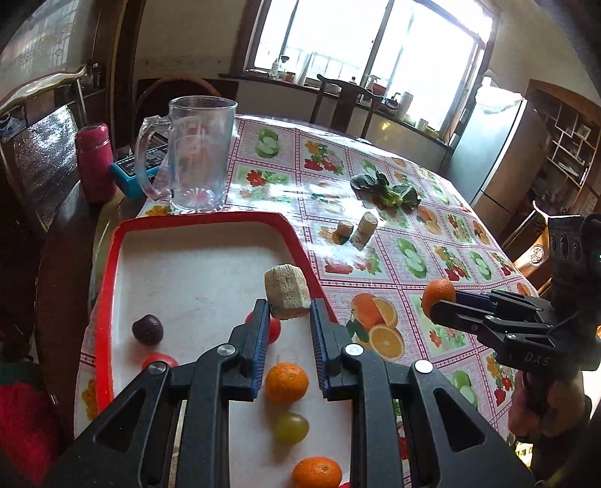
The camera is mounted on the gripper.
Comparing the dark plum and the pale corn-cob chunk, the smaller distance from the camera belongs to the pale corn-cob chunk.
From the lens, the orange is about 14.9 centimetres away.
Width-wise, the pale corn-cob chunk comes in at 2.4 centimetres.
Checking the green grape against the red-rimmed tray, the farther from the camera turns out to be the red-rimmed tray.
